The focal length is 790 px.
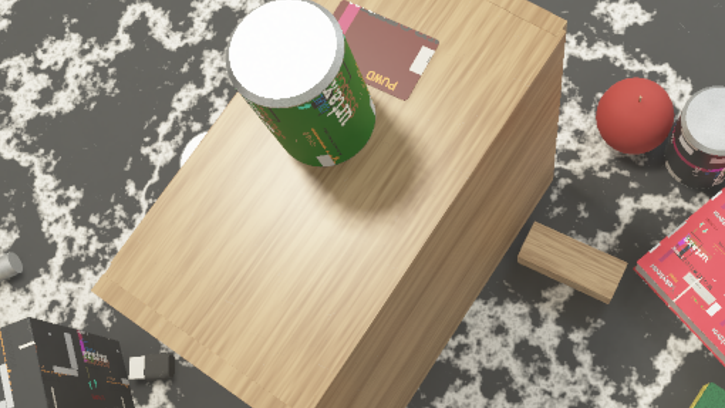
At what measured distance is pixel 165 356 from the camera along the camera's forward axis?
88.9 centimetres

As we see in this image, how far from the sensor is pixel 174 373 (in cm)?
89.8

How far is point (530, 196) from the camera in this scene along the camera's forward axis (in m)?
0.814

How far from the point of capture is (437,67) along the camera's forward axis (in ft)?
1.918

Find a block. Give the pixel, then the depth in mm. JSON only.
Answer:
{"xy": [572, 262], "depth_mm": 818}

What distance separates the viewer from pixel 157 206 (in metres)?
0.595

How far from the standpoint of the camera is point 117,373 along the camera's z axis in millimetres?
890

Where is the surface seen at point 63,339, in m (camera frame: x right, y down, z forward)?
(-0.294, 0.134, 0.810)

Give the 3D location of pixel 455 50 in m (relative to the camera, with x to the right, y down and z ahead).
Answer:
(0.069, -0.113, 0.586)

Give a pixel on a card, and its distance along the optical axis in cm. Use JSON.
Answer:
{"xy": [385, 49], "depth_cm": 59.6}

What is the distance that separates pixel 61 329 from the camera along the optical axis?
2.673ft

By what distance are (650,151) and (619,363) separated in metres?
0.240

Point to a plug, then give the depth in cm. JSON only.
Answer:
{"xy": [152, 367], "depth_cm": 88.7}

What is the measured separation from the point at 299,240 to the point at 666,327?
448 millimetres

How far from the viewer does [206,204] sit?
0.588 m
